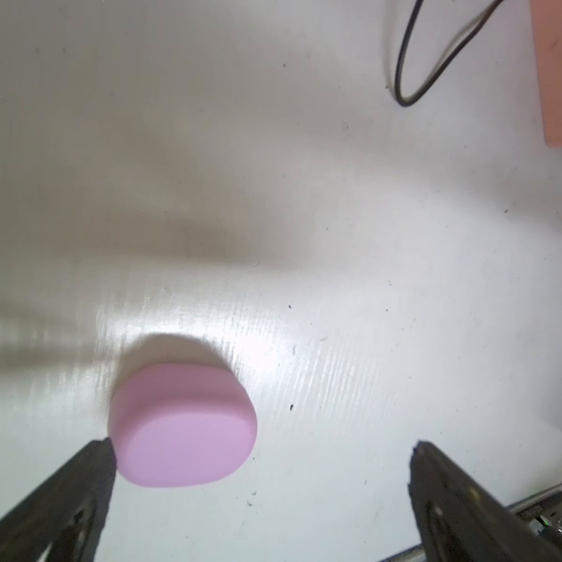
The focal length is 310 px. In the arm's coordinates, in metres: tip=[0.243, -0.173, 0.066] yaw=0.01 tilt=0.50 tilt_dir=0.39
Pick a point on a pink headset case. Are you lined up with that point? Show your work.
Pink headset case: pixel (182, 433)
Where the gripper would land: (226, 399)
Error right in the picture ≈ -0.018 m
Error up in the picture ≈ -0.007 m
Picture right, in the arm's axes = (cos(yaw), sin(yaw)) = (cos(0.01), sin(0.01)) = (1.000, 0.010)
Picture up, in the arm's axes = (-sin(yaw), cos(yaw)) = (-0.010, 1.000)
Move = error right × picture right + error up × picture up = -0.018 × (1.000, 0.010) + (-0.007) × (-0.010, 1.000) = (-0.018, -0.007) m
Target = tip + move = (0.243, -0.173) + (-0.018, -0.007) = (0.225, -0.180) m
Distance to move = √((-0.018)² + (-0.007)²) = 0.019 m
Lined up (within 0.02 m)? 0.019 < 0.02, so yes
